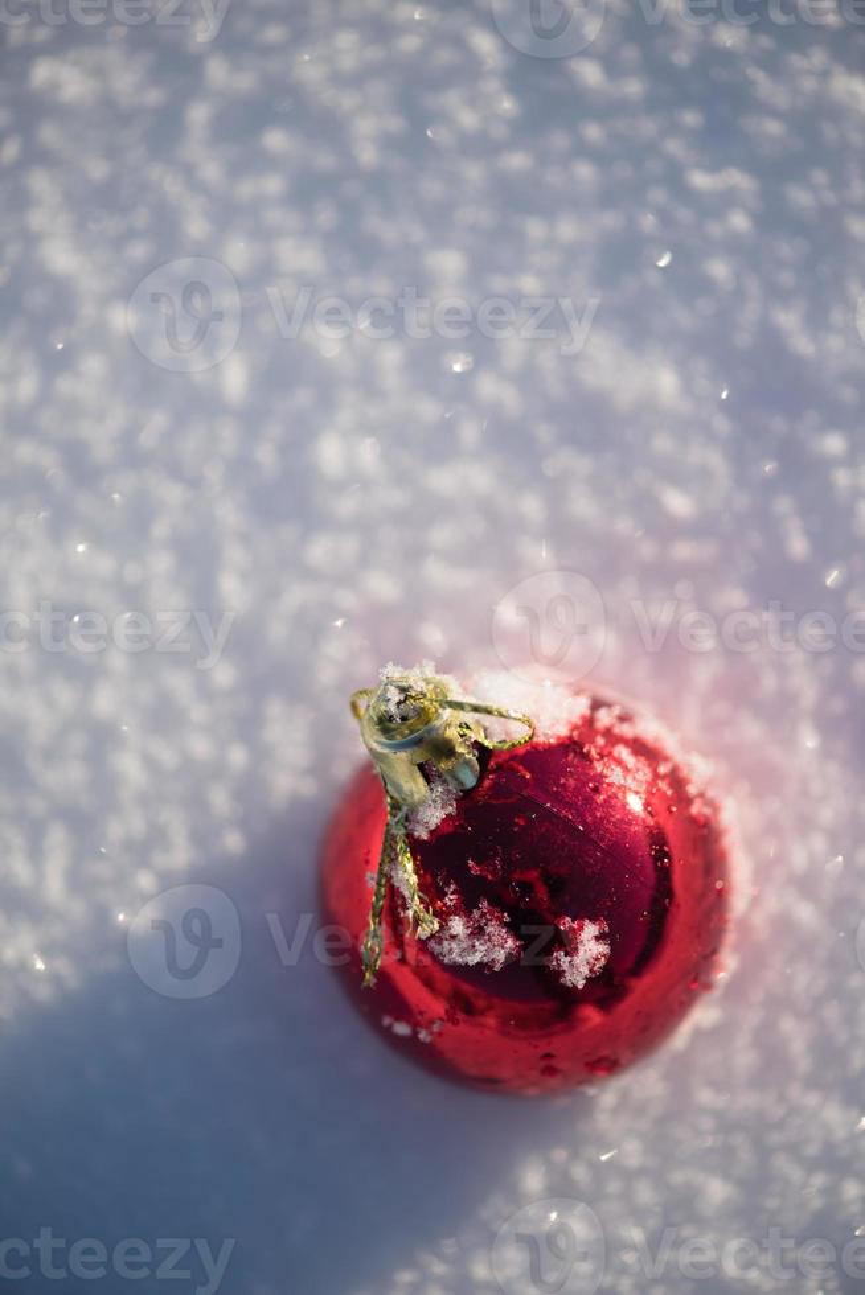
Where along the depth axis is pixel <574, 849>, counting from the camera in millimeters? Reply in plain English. Maybe 242 mm.
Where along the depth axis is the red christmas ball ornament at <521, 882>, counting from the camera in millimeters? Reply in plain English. Maybe 240 mm.
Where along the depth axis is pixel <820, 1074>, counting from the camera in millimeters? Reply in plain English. Maybe 277 mm.
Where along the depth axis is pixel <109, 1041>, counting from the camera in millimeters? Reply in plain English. Maybe 276 mm.
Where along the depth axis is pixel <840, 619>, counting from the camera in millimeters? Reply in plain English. Maybe 278 mm.
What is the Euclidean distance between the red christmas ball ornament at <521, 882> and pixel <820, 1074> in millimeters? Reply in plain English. My estimate is 73 mm.
